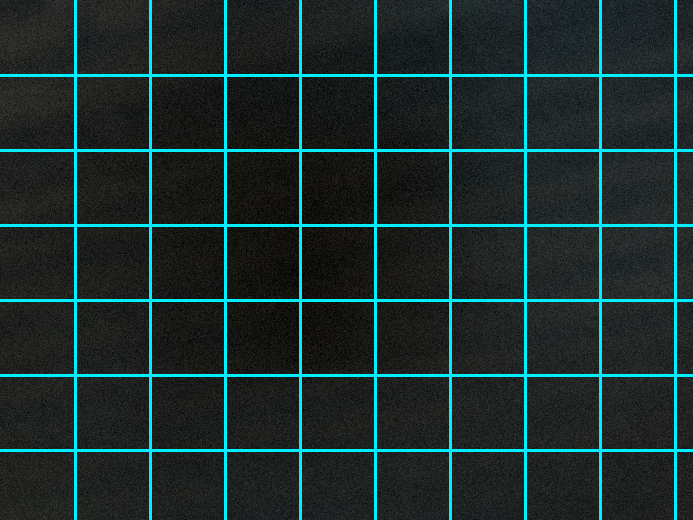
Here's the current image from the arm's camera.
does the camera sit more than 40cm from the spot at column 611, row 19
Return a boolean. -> False
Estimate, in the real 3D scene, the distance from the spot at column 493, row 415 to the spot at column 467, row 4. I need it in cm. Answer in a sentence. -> It's about 6.6cm.
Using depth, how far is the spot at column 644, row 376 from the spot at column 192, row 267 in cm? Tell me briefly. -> Best guess: 7.6cm.
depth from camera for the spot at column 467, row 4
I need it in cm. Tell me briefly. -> 15.2cm, roughly.
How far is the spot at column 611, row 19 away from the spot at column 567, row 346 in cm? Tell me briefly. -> Just about 5.1cm.
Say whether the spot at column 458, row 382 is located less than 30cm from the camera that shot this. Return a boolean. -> True
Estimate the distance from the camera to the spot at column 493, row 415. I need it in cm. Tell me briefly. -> 15.9cm from the camera.
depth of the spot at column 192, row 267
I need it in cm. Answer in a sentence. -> The spot at column 192, row 267 sits about 15.7cm away.
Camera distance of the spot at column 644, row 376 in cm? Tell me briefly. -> Approximately 15.8cm.
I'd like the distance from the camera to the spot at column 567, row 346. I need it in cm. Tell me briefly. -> About 15.8cm from the camera.
